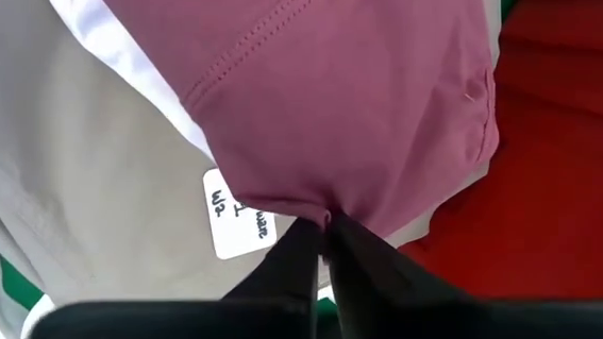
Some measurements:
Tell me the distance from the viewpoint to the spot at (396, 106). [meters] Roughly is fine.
about 0.12 m
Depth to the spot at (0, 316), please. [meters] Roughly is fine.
about 0.18 m
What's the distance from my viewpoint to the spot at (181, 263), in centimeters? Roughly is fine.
about 18 cm
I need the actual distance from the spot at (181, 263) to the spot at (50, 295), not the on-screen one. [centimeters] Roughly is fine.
about 6 cm
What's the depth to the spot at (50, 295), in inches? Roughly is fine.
about 6 in
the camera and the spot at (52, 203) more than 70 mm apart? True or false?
true
